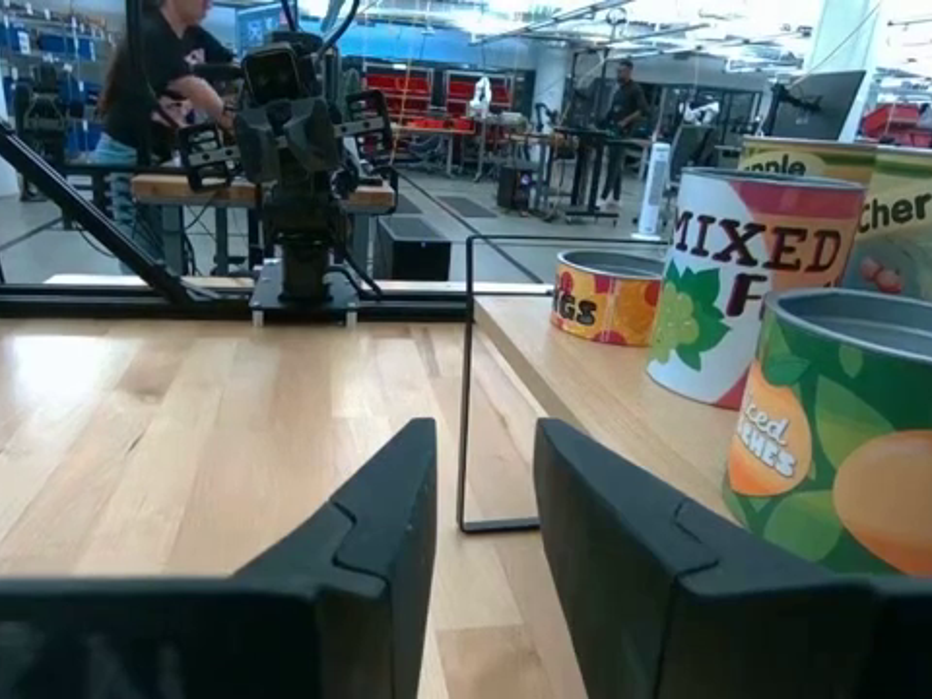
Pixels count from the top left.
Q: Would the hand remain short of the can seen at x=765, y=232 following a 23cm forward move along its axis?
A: No
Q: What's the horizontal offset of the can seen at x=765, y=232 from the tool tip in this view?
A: Right 0.104m
